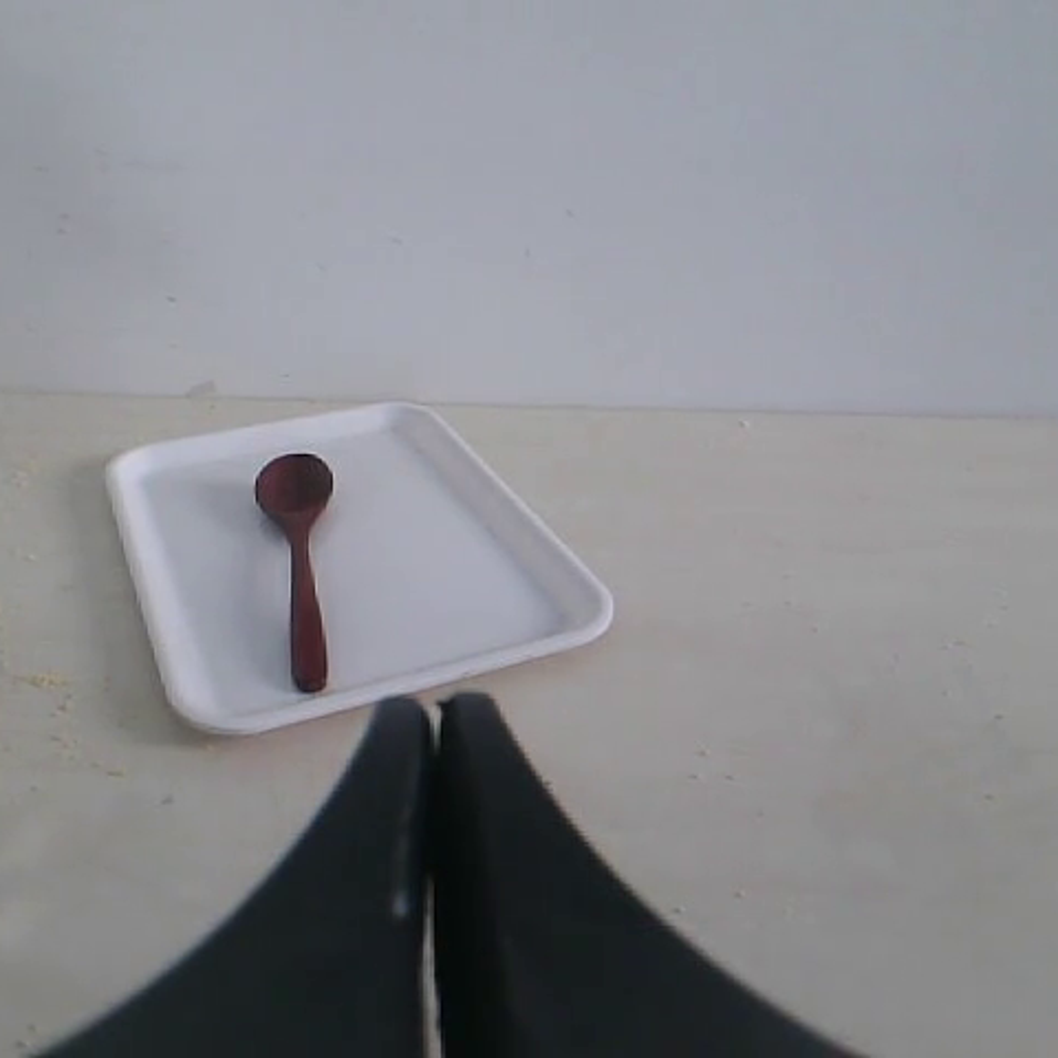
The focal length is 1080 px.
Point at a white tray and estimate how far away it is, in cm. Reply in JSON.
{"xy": [444, 583], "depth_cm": 51.7}
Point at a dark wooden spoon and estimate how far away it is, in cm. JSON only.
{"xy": [294, 483], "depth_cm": 57.4}
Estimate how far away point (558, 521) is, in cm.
56.8
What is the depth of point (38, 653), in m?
0.474
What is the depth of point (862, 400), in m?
0.674
